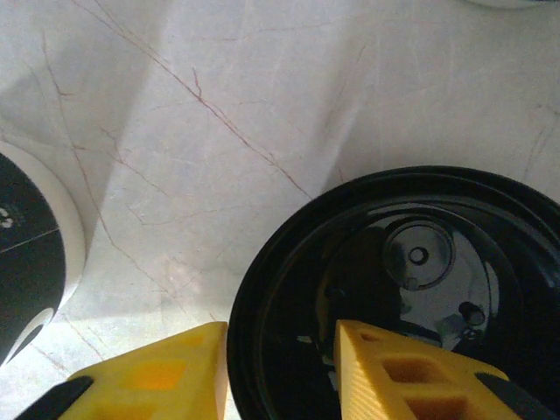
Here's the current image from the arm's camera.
The segment joining the surface at x=280, y=405 and the surface at x=192, y=296 has a length of 0.040 meters.
In camera coordinates, the surface at x=277, y=20 has a depth of 0.087 meters.
The surface at x=280, y=405 sits 0.091 meters from the camera.
As the crow flies, the surface at x=104, y=185 to the surface at x=301, y=357 is 0.075 meters.
As the crow flies, the surface at x=413, y=325 to the surface at x=265, y=303 is 0.042 meters.
The surface at x=413, y=325 sits 0.095 meters from the camera.
The camera's distance to the surface at x=301, y=357 comes out to 0.097 meters.
